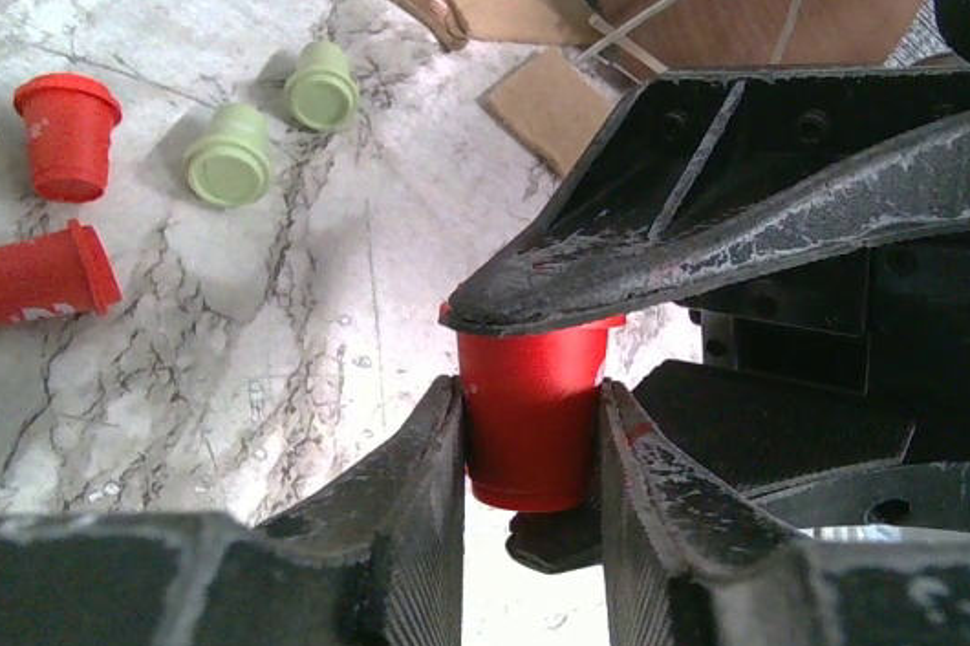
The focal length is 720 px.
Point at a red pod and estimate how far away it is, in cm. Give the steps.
Location: (48, 277)
Edges: (24, 243), (48, 316)
Span in the image = sqrt((48 - 24)^2 + (316 - 243)^2) = 77 px
Actual span ≈ 2.6 cm
Distance = focal length * actual span / span in the image = 720 * 2.6 / 77 = 24.3 cm
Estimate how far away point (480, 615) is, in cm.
30.5
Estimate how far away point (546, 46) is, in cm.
54.1
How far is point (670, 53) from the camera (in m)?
0.549
